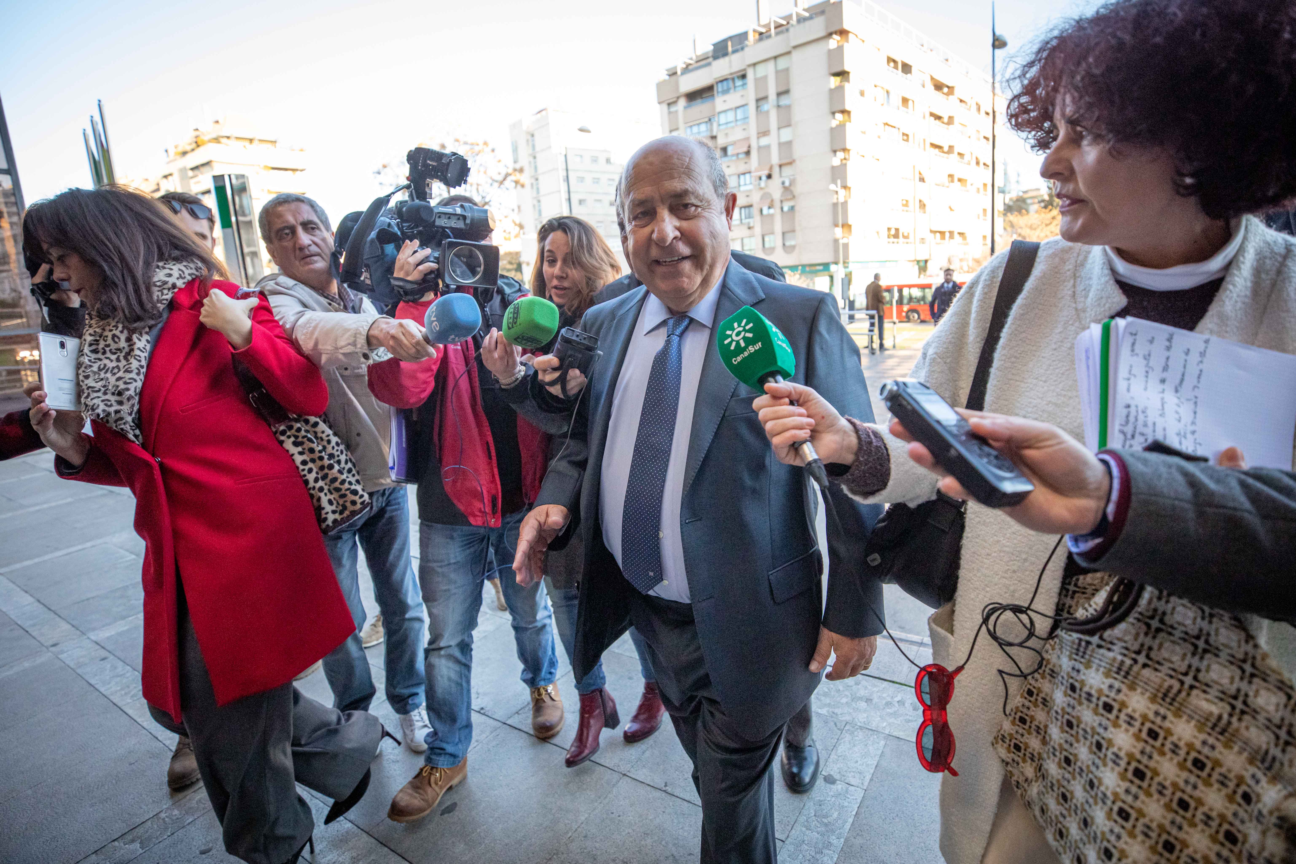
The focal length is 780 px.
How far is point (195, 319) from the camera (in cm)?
158.5
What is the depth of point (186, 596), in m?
1.506
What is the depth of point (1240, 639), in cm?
83.9
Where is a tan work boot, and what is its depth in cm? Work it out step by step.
Pixel: (425, 792)
Endpoints: (388, 817), (467, 761)
Size in the image = sqrt((467 - 388)^2 + (817 - 761)^2) = 97 px
Physical size: about 24.1 cm
Depth = focal length * physical size / size in the image = 780 * 24.1 / 97 = 193.8 cm
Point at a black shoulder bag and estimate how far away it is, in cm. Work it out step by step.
Pixel: (942, 517)
Endpoints: (906, 592), (1025, 242)
Size in the image = sqrt((1025 - 906)^2 + (592 - 242)^2) = 370 px
Physical size: about 55.0 cm
Depth = focal length * physical size / size in the image = 780 * 55.0 / 370 = 115.9 cm
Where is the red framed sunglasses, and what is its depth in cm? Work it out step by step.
Pixel: (935, 718)
Endpoints: (933, 663), (936, 772)
Size in the image = sqrt((936 - 933)^2 + (772 - 663)^2) = 109 px
Physical size: about 15.7 cm
Depth = focal length * physical size / size in the image = 780 * 15.7 / 109 = 112.3 cm
